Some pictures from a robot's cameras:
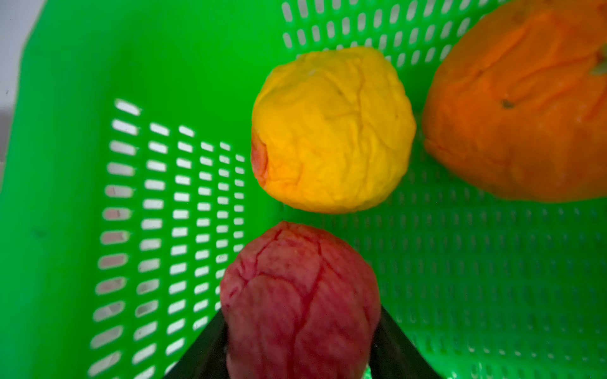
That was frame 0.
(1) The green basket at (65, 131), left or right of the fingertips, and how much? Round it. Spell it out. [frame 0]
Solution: left seven centimetres
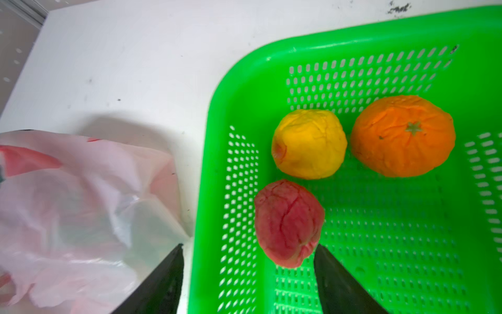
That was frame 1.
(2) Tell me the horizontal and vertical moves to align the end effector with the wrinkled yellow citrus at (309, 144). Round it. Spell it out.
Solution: right five centimetres, up three centimetres
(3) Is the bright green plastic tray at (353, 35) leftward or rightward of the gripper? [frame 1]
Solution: right
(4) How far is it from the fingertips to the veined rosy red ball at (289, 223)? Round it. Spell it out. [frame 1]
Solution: five centimetres
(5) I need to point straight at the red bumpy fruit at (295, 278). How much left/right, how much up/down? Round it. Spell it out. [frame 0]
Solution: left zero centimetres, up three centimetres
